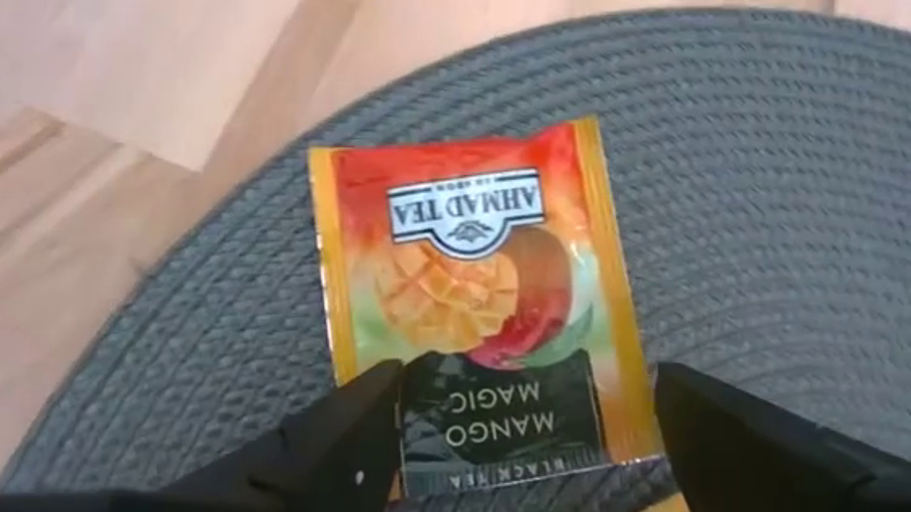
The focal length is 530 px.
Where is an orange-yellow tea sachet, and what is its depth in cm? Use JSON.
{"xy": [477, 290], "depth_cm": 11.1}
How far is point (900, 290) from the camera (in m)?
0.130
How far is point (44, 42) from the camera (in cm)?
11.4
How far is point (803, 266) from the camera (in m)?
0.128
